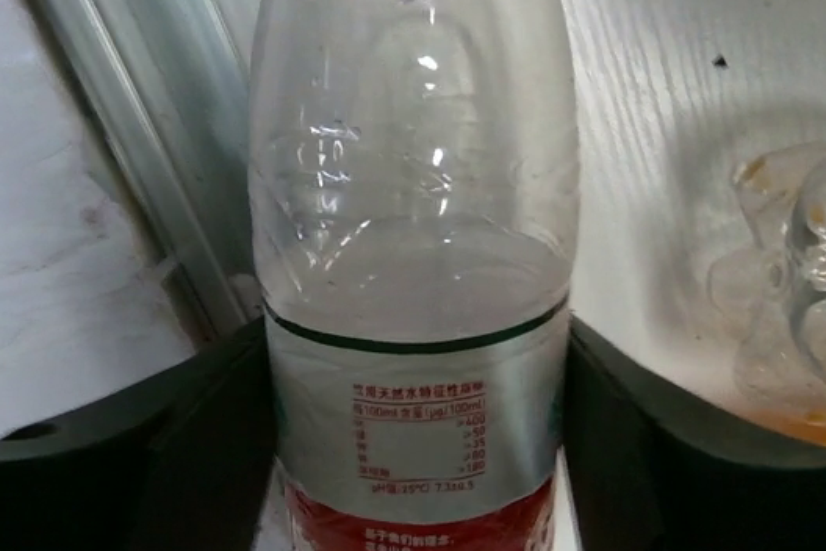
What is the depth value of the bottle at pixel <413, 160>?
10.0 cm
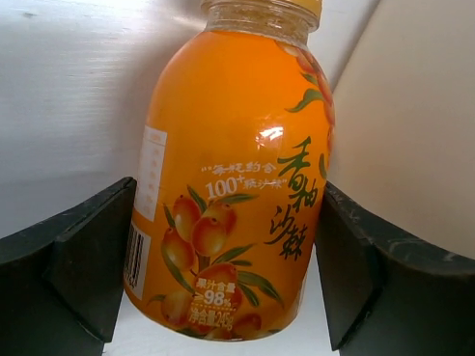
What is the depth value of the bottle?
9.9 cm
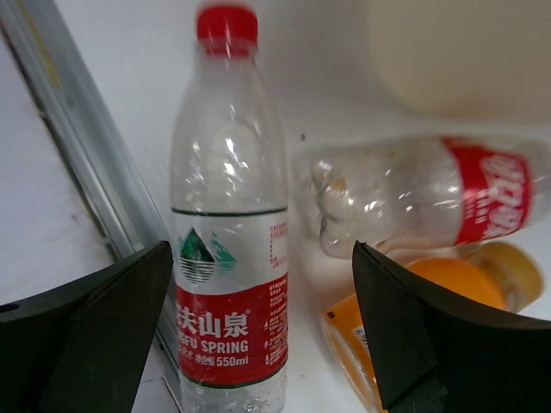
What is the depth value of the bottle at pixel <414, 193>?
16.6 cm
